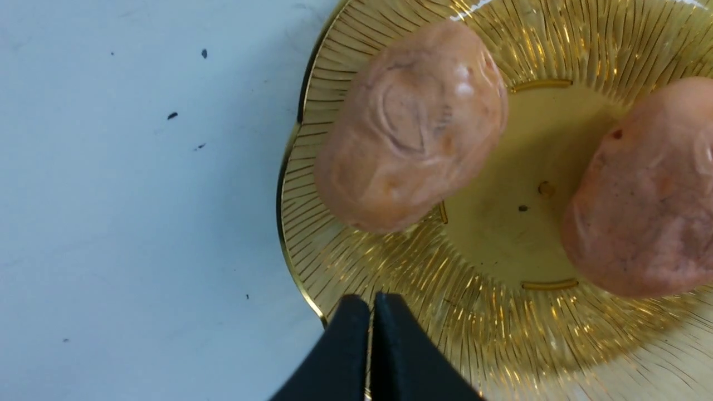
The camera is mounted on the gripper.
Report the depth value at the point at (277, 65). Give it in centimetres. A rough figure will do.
25 centimetres from the camera.
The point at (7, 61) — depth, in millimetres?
265 millimetres.
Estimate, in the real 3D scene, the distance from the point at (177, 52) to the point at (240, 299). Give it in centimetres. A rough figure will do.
I get 13 centimetres.
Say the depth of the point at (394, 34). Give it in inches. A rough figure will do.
About 8 inches from the camera.
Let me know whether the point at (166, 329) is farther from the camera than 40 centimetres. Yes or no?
No.
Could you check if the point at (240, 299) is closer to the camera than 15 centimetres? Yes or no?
No.
